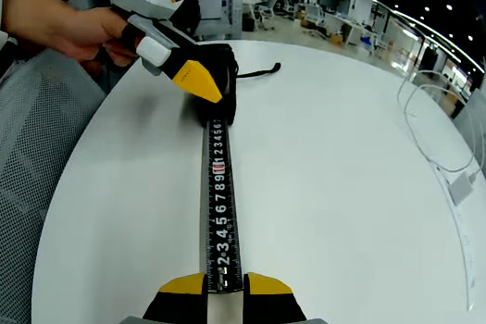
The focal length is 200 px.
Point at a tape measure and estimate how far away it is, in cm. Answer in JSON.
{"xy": [222, 250], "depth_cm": 12.4}
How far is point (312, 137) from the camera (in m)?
0.222
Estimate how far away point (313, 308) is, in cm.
11.6
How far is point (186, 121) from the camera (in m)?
0.239
